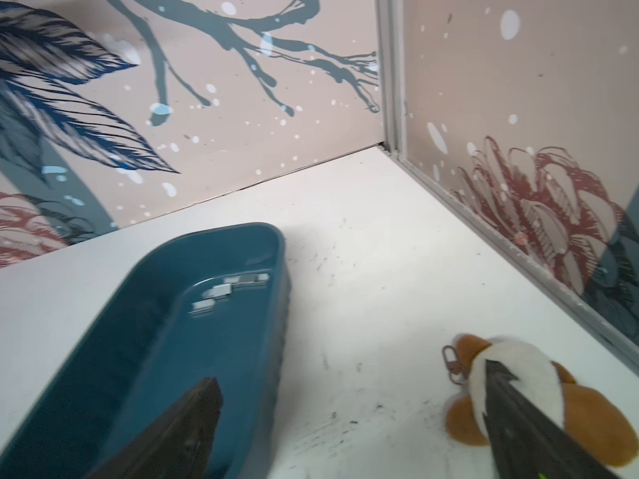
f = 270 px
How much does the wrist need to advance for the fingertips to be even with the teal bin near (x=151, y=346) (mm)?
138
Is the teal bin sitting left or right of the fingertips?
left
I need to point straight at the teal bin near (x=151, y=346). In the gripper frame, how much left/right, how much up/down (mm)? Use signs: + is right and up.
-202, -132
